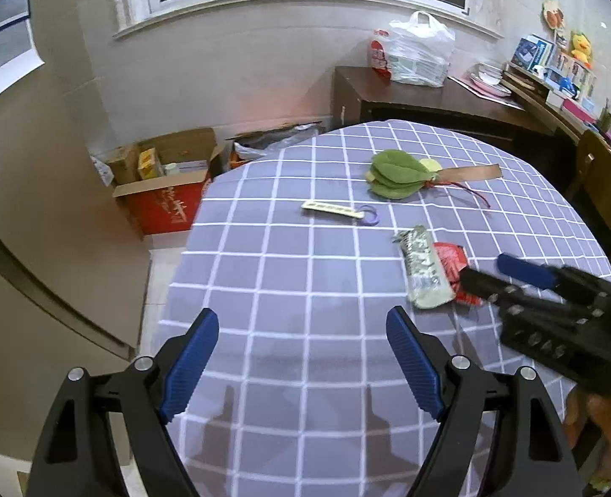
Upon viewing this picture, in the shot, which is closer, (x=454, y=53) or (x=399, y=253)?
(x=399, y=253)

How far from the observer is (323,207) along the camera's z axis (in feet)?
0.79

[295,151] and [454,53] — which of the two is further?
[454,53]

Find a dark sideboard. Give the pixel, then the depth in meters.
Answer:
(428, 104), 0.610 meters

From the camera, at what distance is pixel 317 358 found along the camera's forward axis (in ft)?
0.53

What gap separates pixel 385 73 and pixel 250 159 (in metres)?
0.59

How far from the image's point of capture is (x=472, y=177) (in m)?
0.24

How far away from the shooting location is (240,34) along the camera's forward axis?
692mm

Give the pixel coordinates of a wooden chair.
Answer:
(597,176)

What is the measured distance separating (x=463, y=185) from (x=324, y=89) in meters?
0.87

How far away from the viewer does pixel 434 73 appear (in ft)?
2.22

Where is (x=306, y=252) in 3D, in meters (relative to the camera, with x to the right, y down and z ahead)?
(0.001, 0.003, 0.214)

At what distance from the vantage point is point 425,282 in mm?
192

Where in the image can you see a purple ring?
[376,218]

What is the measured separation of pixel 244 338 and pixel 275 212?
0.12 meters

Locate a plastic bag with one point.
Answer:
(419,53)

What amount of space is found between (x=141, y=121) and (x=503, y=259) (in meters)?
1.28

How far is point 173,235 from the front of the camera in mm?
1157

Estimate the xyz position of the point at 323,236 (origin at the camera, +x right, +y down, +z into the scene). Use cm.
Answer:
(1.6, -1.1, 22.5)

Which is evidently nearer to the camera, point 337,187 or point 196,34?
point 337,187

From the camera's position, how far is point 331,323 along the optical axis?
17.7 centimetres
